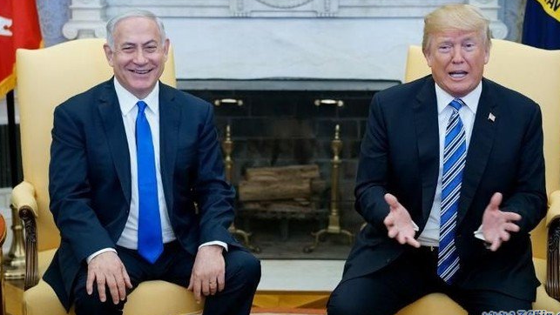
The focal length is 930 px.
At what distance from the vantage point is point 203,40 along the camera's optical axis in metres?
4.64

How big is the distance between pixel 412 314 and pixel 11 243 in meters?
2.39

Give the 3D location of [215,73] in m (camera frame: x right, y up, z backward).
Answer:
(-0.32, 0.42, -4.64)

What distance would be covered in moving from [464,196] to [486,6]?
84.0 inches

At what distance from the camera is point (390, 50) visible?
4611 millimetres

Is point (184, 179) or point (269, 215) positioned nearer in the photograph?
point (184, 179)

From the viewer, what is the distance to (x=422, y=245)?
2677 mm

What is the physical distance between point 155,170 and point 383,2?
7.22 feet

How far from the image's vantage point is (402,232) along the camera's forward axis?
251 cm

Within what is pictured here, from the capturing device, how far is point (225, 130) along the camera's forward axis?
4.49 m

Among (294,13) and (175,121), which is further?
(294,13)

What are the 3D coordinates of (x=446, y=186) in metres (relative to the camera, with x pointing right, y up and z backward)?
(0.47, -0.08, -2.63)

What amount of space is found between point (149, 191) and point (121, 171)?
10 cm

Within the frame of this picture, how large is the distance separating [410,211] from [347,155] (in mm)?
1889

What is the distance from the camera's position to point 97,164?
2.74 meters

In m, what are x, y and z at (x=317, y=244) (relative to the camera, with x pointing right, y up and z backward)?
(0.19, -0.43, -4.61)

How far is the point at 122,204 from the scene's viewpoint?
8.94 feet

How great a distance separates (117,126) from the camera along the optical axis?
276 centimetres

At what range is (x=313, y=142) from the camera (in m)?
4.53

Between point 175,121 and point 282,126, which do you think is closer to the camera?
point 175,121

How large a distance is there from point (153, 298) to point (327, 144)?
2.04 meters
